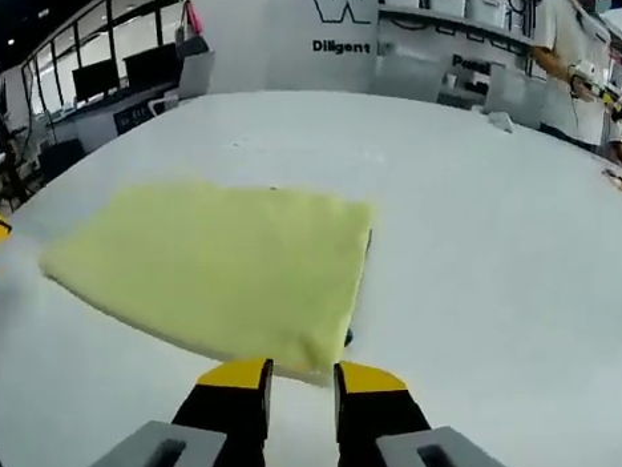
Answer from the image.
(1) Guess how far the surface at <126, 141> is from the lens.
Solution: The surface at <126, 141> appears at a camera distance of 60.8 centimeters.
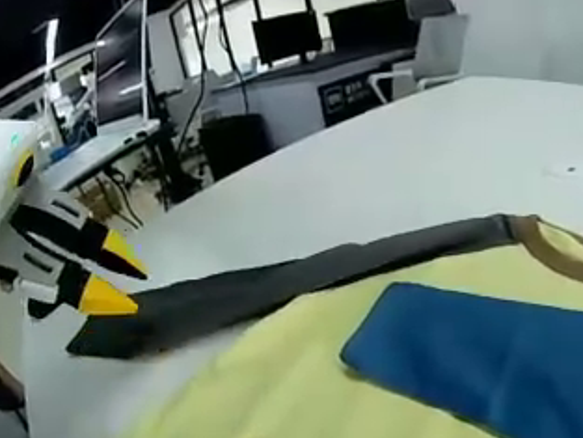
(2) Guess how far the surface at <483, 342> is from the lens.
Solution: The surface at <483, 342> appears at a camera distance of 20.1 centimeters.
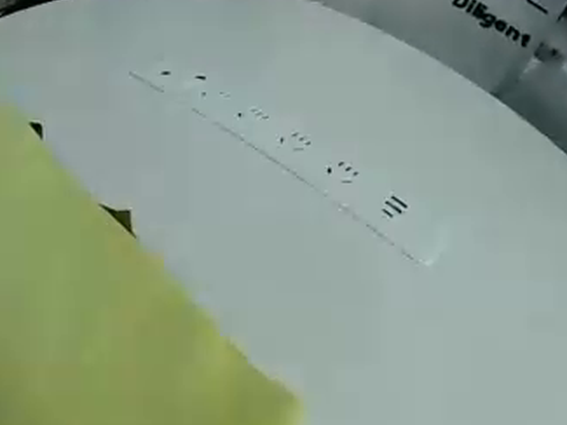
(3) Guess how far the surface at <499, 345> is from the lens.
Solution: The surface at <499, 345> appears at a camera distance of 17.7 centimeters.
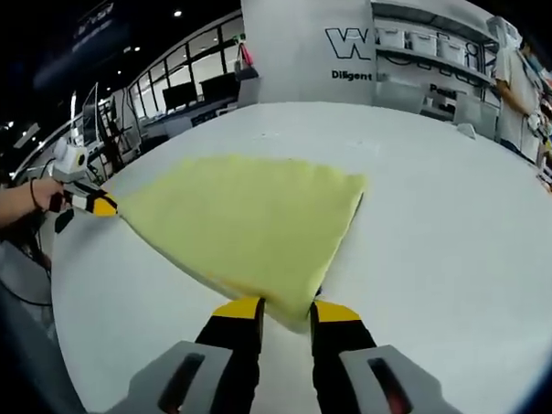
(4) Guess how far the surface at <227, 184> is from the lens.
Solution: The surface at <227, 184> appears at a camera distance of 26.7 centimeters.
